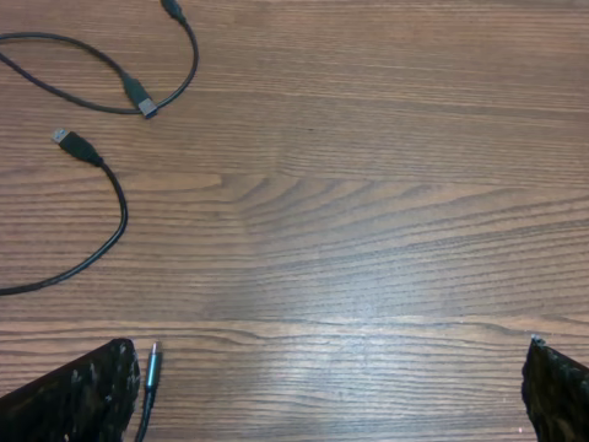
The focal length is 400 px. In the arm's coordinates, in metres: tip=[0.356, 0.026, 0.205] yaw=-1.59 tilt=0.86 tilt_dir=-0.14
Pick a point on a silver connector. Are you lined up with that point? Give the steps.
Silver connector: pixel (60, 133)
Where the gripper would land, going straight down: (294, 380)
Gap right in the image ≈ -0.205 m
Gap up in the image ≈ 0.189 m
Image right, in the arm's axes = (cos(yaw), sin(yaw)) = (cos(-1.59), sin(-1.59)) = (-0.019, -1.000)
Image up, in the arm's axes = (-sin(yaw), cos(yaw)) = (1.000, -0.019)
Move = gap right × image right + gap up × image up = -0.205 × (-0.019, -1.000) + 0.189 × (1.000, -0.019) = (0.193, 0.201) m
Goal = tip + move = (0.356, 0.026) + (0.193, 0.201) = (0.549, 0.227) m
Length of the move = √(0.193² + 0.201²) = 0.279 m
Lined up (within 0.02 m)? 0.279 ≥ 0.02, so no
